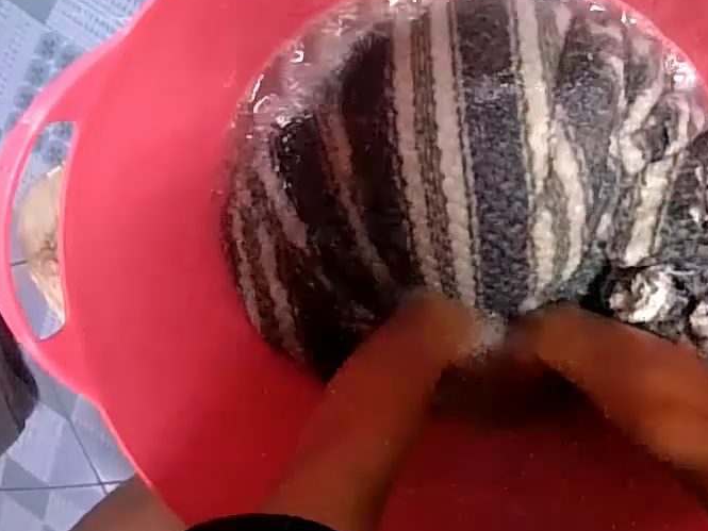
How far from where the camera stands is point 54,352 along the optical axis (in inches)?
12.10

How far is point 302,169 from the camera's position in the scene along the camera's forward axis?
447 mm

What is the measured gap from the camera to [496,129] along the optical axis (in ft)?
1.294

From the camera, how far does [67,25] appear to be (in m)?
0.637

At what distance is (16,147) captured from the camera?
25.6 centimetres

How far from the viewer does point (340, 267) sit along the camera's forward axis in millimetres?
463
